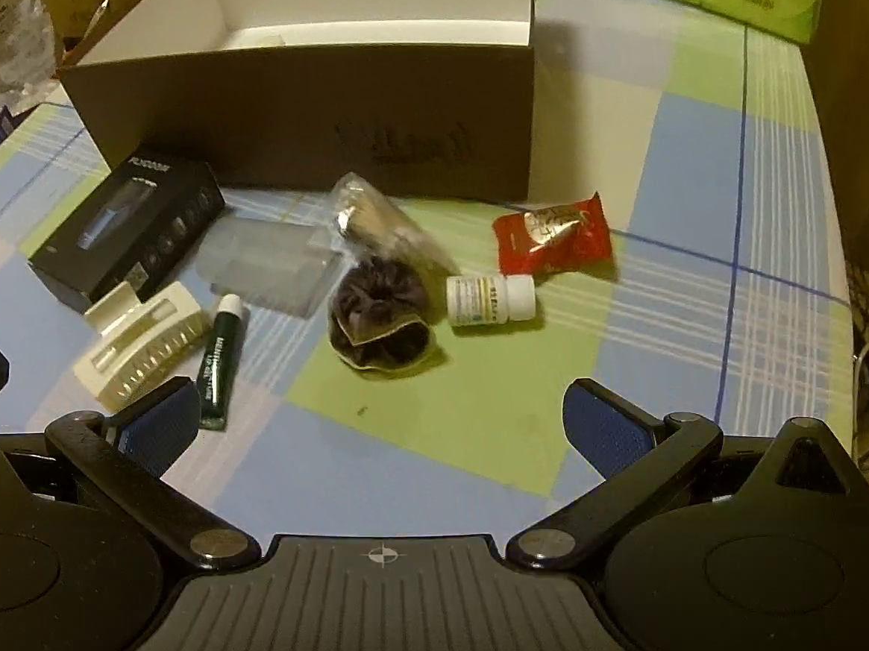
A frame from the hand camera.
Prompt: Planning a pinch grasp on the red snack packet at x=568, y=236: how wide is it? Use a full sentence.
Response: To grasp the red snack packet at x=568, y=236, the gripper must open about 3.8 cm.

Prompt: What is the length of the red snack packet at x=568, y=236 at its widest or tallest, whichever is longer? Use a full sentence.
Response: Measured end to end, the red snack packet at x=568, y=236 is approximately 6.7 cm.

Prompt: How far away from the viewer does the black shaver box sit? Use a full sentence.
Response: From where the picture was taken, the black shaver box is about 34.0 cm away.

